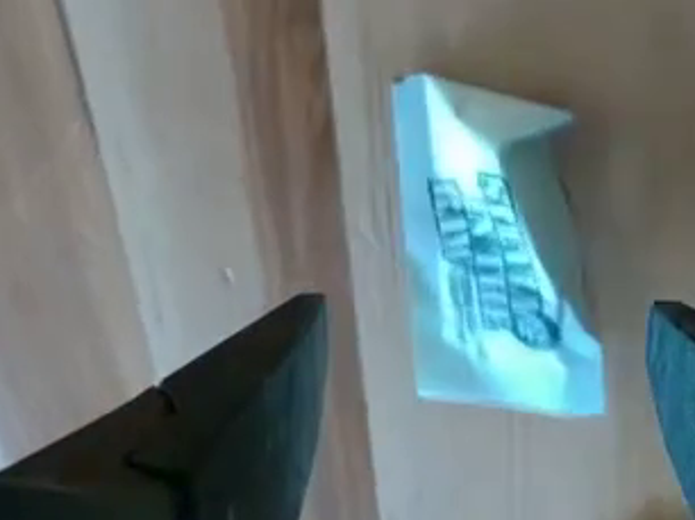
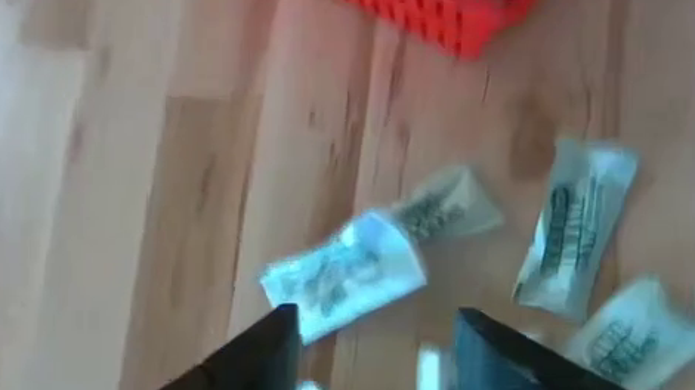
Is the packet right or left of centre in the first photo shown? Right.
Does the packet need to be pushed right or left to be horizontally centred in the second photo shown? Left.
